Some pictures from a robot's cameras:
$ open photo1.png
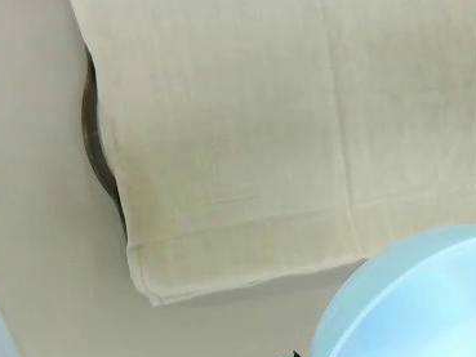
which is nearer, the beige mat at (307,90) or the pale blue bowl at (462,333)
The pale blue bowl
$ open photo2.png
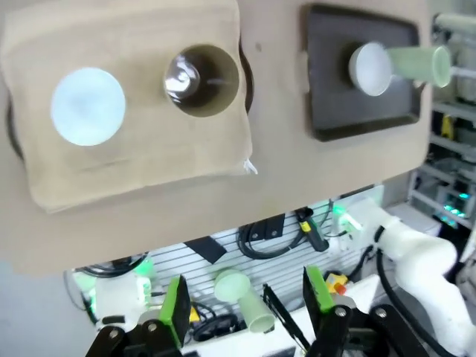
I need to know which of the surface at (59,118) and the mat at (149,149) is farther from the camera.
The mat at (149,149)
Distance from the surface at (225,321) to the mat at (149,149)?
69 cm
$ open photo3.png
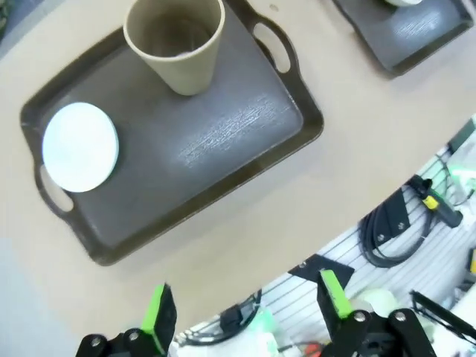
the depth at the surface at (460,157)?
55 cm
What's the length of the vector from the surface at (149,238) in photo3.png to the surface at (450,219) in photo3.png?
68 cm
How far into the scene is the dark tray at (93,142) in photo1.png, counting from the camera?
37 cm
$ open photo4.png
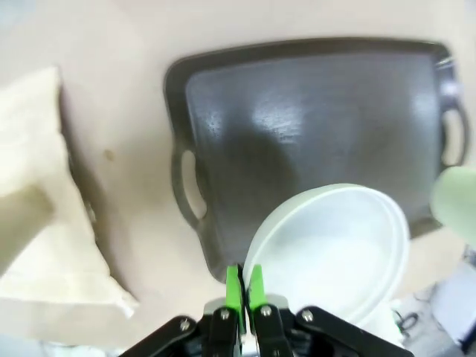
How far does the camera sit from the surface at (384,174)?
33 cm
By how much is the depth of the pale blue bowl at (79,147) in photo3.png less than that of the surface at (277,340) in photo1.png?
14 cm
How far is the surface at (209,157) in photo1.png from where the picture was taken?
40 cm
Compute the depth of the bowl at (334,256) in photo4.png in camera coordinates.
17 cm
